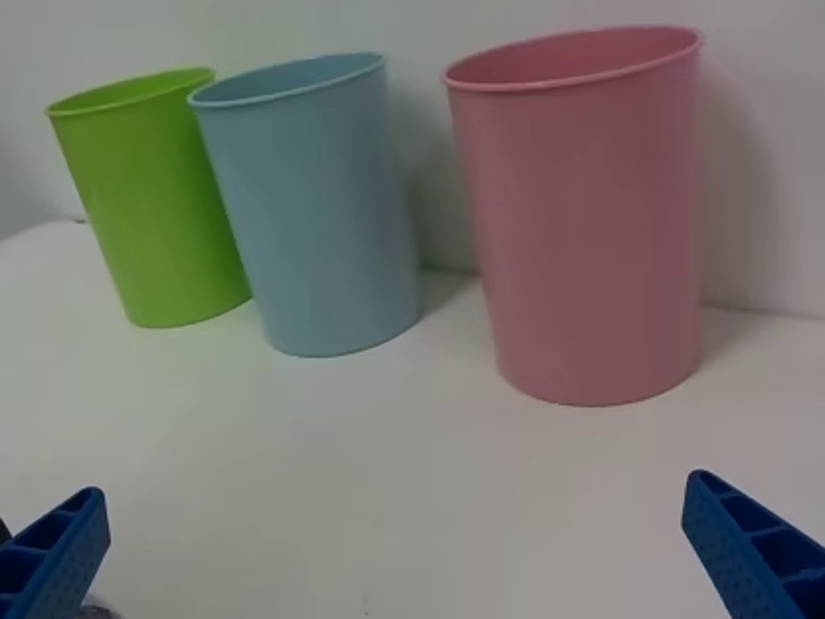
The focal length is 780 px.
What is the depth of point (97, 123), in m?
0.680
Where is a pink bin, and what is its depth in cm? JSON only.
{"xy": [582, 182], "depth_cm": 45.6}
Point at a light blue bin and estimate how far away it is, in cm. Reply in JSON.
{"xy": [311, 190], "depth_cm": 59.3}
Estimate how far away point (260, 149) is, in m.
0.580
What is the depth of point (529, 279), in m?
0.502
